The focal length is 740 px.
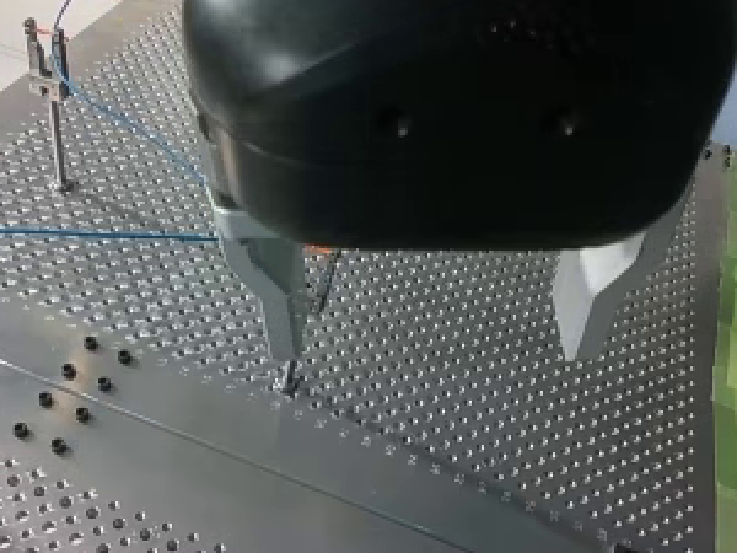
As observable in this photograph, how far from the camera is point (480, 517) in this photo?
0.574 metres

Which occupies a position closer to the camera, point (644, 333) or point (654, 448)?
point (654, 448)

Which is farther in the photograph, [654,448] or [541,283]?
[541,283]

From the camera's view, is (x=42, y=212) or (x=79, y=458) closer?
(x=79, y=458)

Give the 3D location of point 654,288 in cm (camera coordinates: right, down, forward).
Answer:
(30.8, 1.3, 80.2)

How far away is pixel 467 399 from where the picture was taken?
2.131ft

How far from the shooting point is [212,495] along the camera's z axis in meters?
0.543

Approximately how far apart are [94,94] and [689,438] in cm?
70.6

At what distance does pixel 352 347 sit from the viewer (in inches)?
26.17

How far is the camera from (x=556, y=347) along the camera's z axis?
2.339ft

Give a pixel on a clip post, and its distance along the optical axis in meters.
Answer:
[50, 99], 0.651 meters

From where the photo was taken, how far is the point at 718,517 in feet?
2.032

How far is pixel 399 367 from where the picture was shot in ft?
2.161

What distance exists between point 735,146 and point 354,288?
2.188 ft

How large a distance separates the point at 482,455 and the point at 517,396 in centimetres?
7.5

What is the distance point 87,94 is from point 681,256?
0.689 metres

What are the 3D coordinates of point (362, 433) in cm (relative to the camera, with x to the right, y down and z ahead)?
(-0.5, 12.9, 60.6)

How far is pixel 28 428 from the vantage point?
1.803 feet
